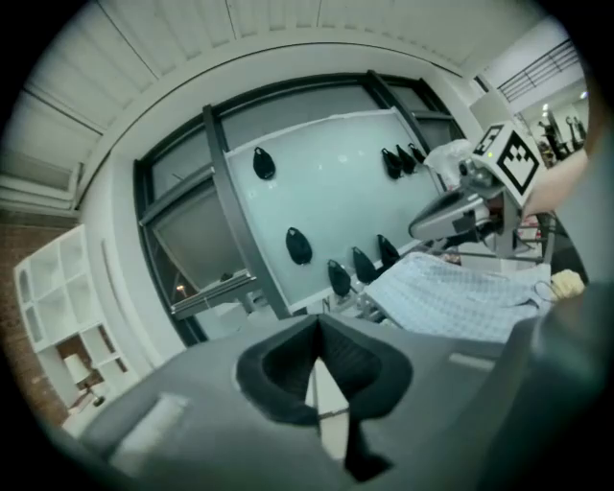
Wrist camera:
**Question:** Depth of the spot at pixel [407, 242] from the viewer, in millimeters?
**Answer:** Around 1021 millimeters.

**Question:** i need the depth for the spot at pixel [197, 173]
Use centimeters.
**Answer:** Around 80.7 centimeters.

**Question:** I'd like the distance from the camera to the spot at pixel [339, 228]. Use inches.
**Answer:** Around 38.5 inches.

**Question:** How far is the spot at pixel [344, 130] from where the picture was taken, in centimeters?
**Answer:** Around 98.1 centimeters.

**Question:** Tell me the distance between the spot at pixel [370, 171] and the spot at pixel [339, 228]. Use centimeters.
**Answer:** Around 51.7 centimeters.

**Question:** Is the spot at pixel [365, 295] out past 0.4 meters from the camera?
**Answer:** Yes.

